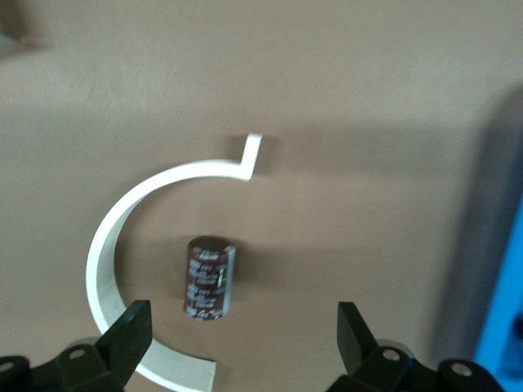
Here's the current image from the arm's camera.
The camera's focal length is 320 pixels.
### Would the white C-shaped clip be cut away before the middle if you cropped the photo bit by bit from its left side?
Yes

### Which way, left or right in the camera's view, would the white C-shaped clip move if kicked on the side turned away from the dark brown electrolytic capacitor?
Right

